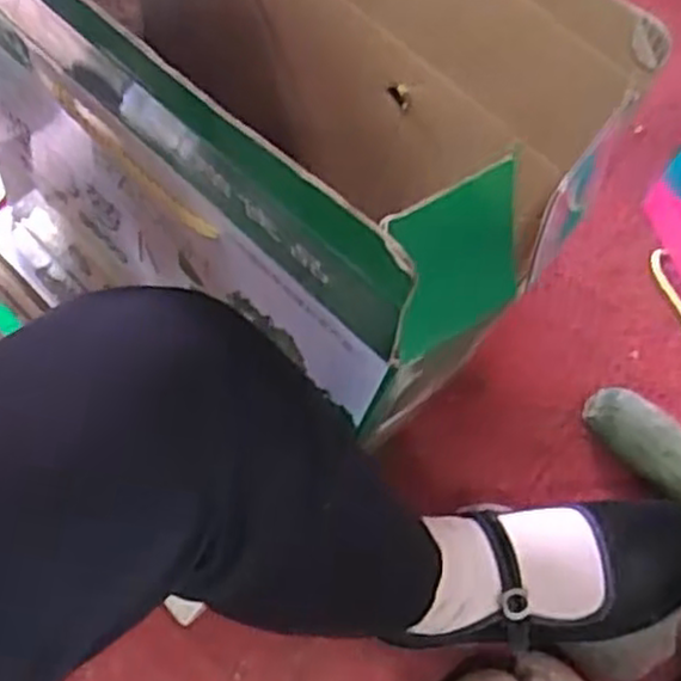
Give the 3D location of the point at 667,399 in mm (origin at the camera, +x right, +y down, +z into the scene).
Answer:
(286, 53, 830)

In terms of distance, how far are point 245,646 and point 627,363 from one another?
0.431m

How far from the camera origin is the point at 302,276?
371mm

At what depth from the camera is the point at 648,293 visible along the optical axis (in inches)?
34.55

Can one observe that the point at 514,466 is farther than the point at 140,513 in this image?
Yes

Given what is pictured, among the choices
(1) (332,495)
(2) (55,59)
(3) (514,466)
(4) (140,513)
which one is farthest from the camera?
(3) (514,466)

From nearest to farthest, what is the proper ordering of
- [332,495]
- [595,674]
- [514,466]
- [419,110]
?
[332,495]
[419,110]
[595,674]
[514,466]

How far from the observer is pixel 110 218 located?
52.0cm

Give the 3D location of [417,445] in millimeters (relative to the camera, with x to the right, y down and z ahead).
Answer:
(63, 90, 765)

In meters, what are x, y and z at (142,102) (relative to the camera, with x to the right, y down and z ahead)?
(-0.082, -0.098, 0.346)

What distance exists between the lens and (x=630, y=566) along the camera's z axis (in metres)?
0.596

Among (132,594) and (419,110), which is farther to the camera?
(419,110)

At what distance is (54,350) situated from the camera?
0.294 metres

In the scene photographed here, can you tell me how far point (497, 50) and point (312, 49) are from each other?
0.389ft

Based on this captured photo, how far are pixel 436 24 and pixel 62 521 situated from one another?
0.308m

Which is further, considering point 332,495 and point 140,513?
point 332,495

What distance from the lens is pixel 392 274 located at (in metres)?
0.298

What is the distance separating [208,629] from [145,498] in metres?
0.383

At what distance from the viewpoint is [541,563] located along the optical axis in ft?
1.978

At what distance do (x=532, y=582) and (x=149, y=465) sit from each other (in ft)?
1.241

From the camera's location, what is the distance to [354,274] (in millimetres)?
314

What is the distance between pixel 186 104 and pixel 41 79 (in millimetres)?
174

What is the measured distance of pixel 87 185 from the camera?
513 mm
